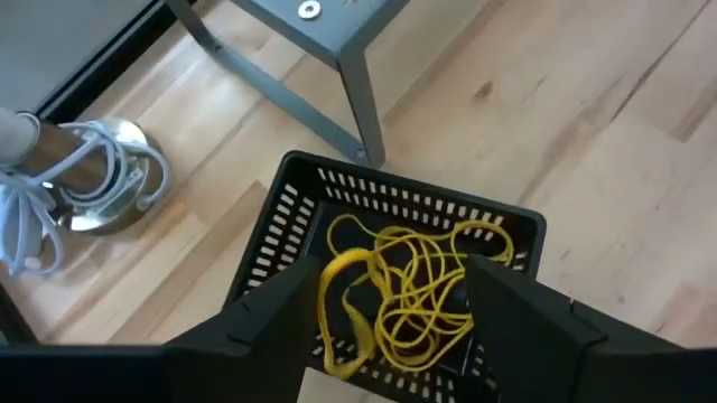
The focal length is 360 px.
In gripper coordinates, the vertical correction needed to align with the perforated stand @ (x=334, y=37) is 2.7 in up.
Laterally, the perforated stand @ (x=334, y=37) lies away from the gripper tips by 0.8 in to the left.
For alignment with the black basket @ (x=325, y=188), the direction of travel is left.
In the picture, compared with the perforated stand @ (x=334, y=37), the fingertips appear lower.
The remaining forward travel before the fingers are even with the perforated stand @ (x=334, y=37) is 2.4 in.
